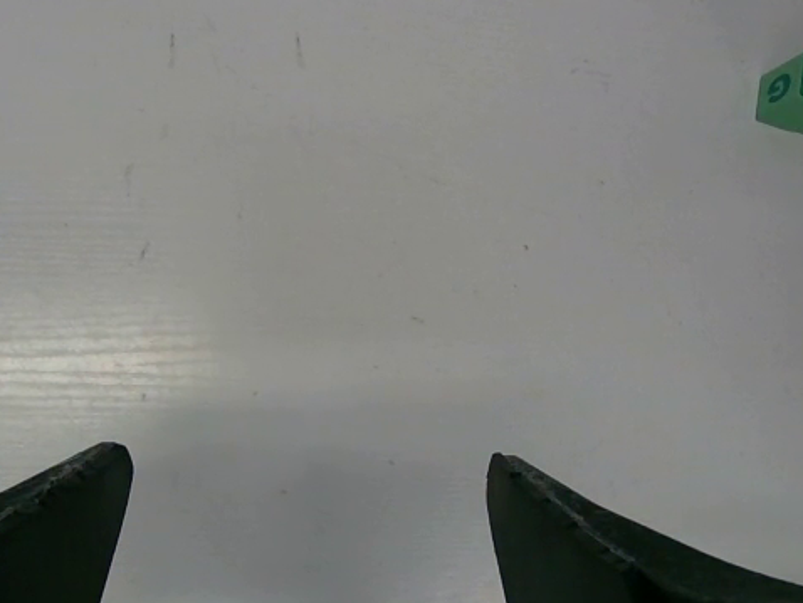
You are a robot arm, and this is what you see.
Relative to my fingers, the green block at (785,108) is on my right.
Along the tool axis, the green block at (785,108) sits beyond the tool tip by 30.0 centimeters.
